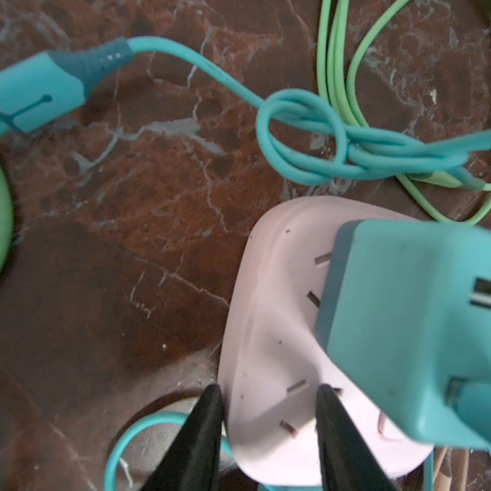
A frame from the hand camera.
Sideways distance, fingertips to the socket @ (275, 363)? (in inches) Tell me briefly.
For the socket @ (275, 363): 0.1 inches to the right.
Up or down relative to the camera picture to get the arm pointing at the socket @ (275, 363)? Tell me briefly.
Camera frame says up.
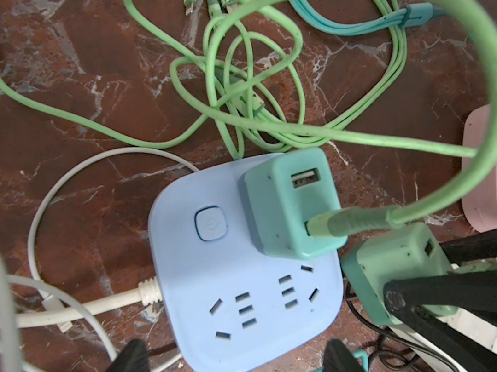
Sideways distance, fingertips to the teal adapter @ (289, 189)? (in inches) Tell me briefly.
For the teal adapter @ (289, 189): 0.9 inches to the right.
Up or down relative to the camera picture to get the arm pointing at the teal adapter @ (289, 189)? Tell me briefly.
Camera frame says up.
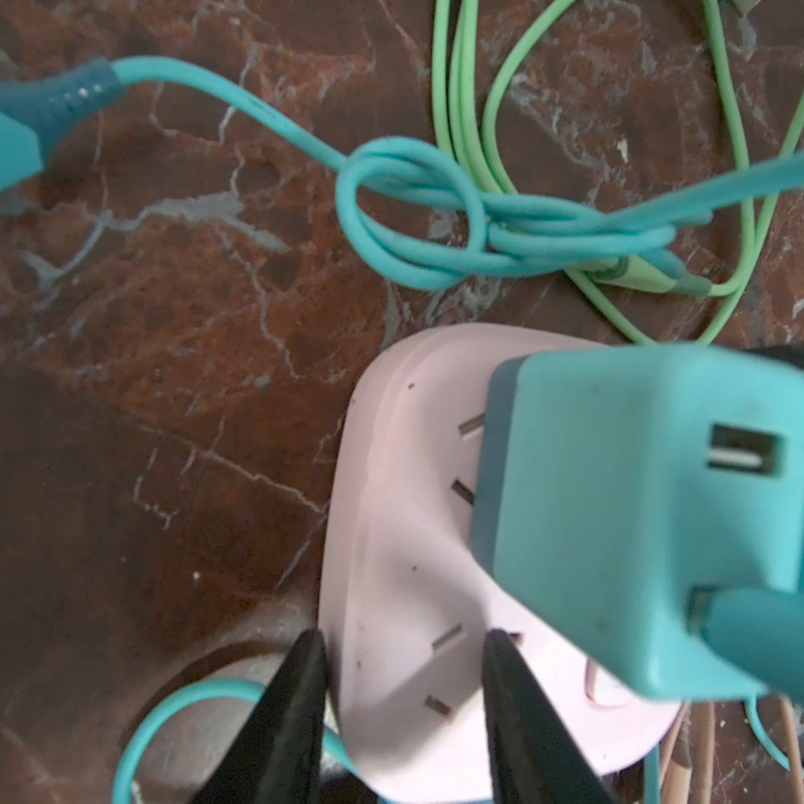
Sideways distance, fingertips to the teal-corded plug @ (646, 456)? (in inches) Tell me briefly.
For the teal-corded plug @ (646, 456): 1.2 inches to the right.
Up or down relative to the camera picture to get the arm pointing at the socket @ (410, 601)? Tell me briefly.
Camera frame says up.
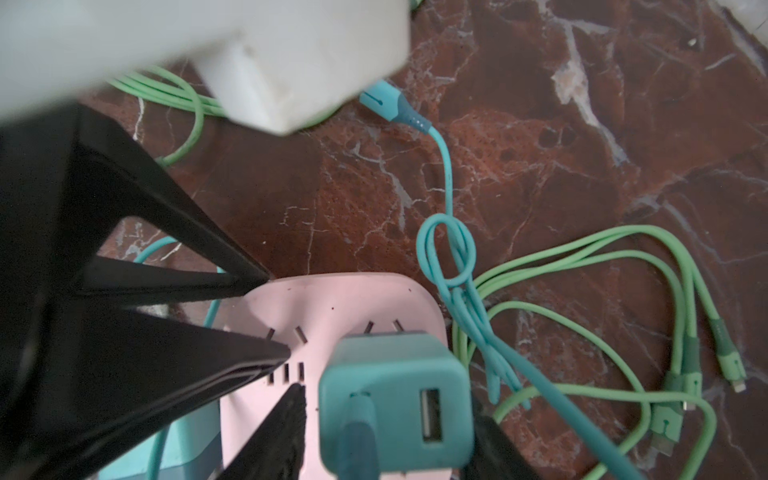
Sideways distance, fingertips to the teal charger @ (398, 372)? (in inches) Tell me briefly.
For the teal charger @ (398, 372): 0.3 inches to the right.
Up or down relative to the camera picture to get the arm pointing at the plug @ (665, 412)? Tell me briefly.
Camera frame says down.
